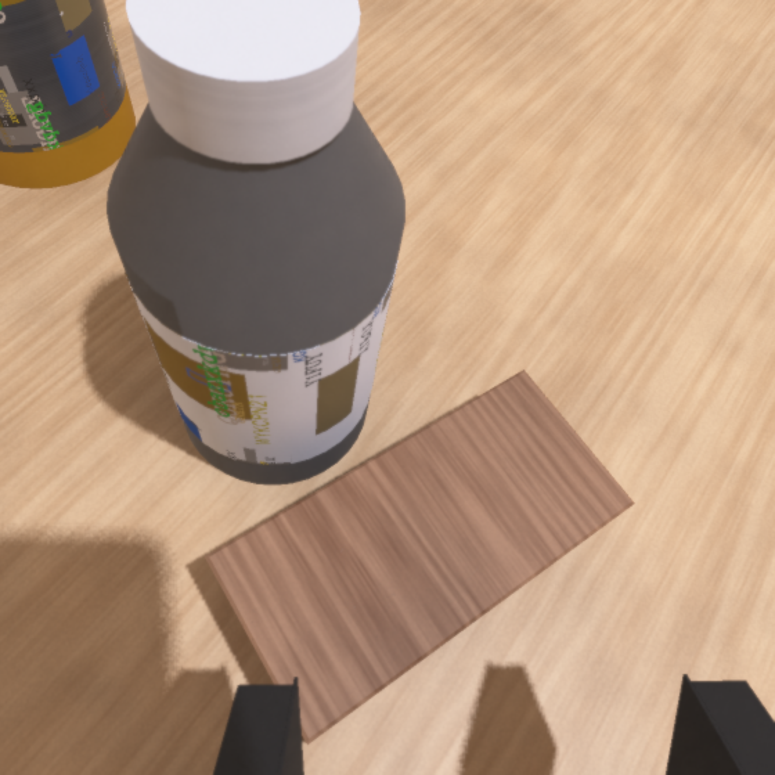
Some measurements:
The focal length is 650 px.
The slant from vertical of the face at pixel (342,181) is 30 degrees.
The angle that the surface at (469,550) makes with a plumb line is 90 degrees.
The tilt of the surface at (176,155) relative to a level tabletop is 60 degrees.
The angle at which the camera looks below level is 61 degrees.
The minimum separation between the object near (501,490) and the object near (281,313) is 1.0 cm.
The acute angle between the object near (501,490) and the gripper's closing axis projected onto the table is 34 degrees.
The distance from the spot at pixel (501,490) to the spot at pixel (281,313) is 7.5 cm.
